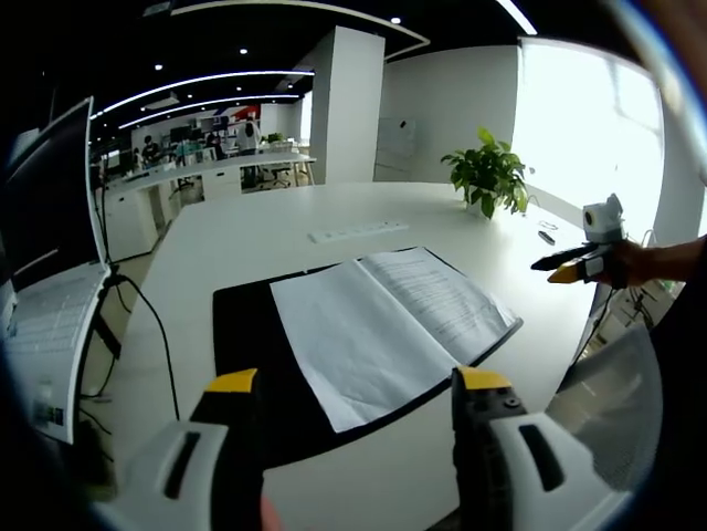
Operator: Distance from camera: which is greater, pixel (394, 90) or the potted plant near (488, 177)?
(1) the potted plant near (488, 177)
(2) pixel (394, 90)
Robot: (2) pixel (394, 90)
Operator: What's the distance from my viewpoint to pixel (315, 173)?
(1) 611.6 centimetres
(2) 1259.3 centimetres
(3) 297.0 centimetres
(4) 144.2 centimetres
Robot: (3) 297.0 centimetres
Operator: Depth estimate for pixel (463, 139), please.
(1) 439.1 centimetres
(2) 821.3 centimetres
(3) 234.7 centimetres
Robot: (3) 234.7 centimetres
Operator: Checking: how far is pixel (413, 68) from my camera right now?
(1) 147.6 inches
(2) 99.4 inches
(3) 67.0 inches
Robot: (2) 99.4 inches
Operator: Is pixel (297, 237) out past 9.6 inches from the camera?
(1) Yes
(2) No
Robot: (1) Yes
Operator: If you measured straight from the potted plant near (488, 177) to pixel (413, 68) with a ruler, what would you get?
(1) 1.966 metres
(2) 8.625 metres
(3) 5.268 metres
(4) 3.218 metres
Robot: (4) 3.218 metres
